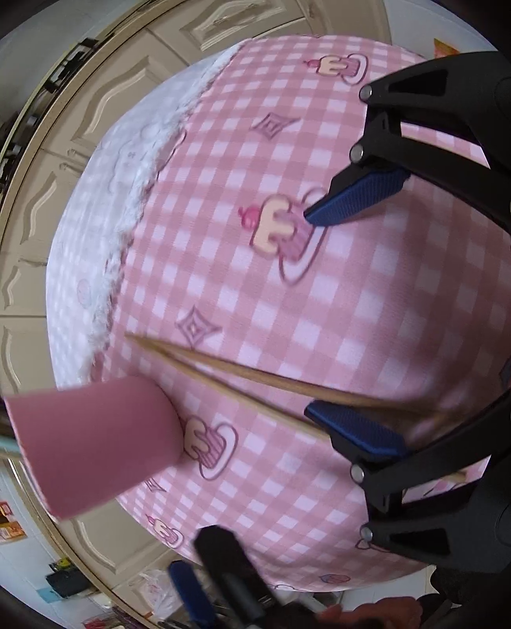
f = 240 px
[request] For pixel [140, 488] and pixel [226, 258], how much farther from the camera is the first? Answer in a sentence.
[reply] The offset in depth of pixel [140, 488] relative to pixel [226, 258] is 42 millimetres.
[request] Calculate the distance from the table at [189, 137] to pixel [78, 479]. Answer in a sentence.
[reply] The Euclidean distance from the table at [189, 137] to pixel [78, 479] measures 241 millimetres.
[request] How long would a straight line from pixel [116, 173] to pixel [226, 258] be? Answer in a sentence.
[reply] Pixel [226, 258] lies at a distance from pixel [116, 173] of about 170 millimetres.
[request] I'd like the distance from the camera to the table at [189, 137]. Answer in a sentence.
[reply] In camera coordinates, the table at [189, 137] has a depth of 156 millimetres.
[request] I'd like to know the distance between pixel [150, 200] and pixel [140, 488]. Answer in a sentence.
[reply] The distance of pixel [150, 200] from pixel [140, 488] is about 268 millimetres.
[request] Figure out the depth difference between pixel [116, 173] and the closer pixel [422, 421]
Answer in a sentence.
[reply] The front-to-back separation from pixel [422, 421] back to pixel [116, 173] is 104 millimetres.
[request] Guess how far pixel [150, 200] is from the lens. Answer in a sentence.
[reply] The estimated depth of pixel [150, 200] from the camera is 171 millimetres.
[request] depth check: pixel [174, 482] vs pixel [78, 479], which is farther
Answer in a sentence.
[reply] Of pixel [174, 482] and pixel [78, 479], the one sitting further away is pixel [174, 482].
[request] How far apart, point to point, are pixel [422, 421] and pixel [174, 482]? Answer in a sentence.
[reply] Pixel [422, 421] and pixel [174, 482] sit about 184 millimetres from each other.
